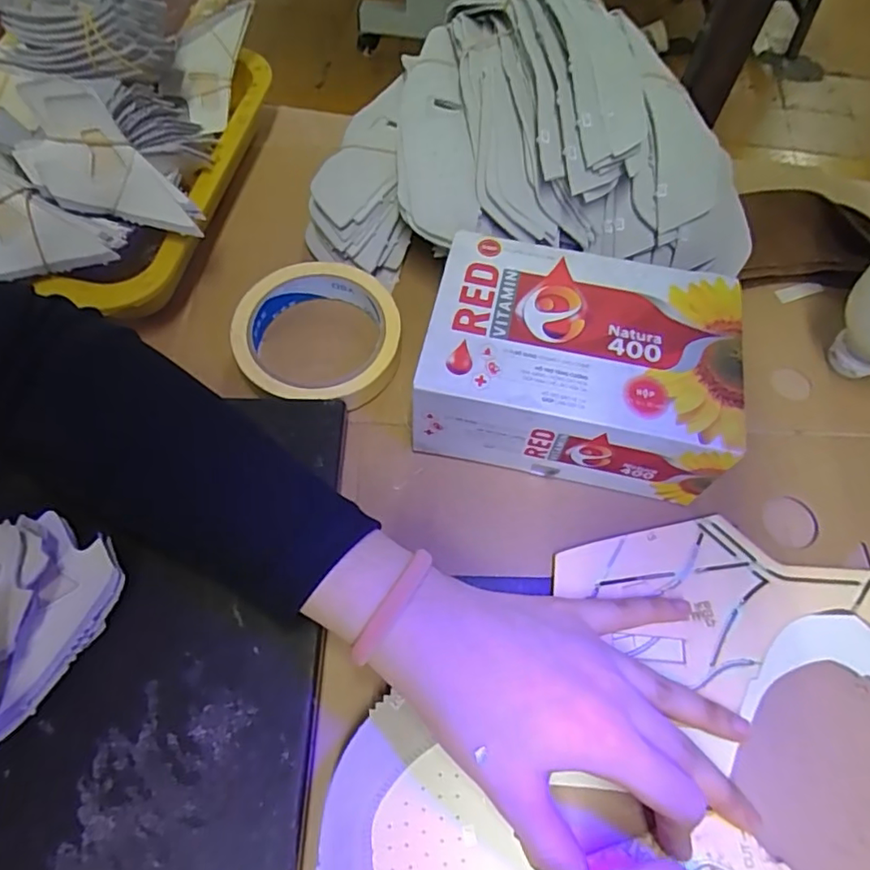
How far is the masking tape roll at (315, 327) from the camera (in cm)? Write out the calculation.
Opposite edges: (230, 336), (400, 336)
Real size: about 10.3 cm
Apparent size = 400 - 230 = 170 px
Focal length: about 570 px
Distance = focal length * real size / apparent size = 570 * 10.3 / 170 = 34.5 cm
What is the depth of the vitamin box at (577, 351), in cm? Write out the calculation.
Opposite edges: (418, 360), (745, 414)
Real size: about 18.3 cm
Apparent size = sqrt((745 - 418)^2 + (414 - 360)^2) = 331 px
Distance = focal length * real size / apparent size = 570 * 18.3 / 331 = 31.5 cm
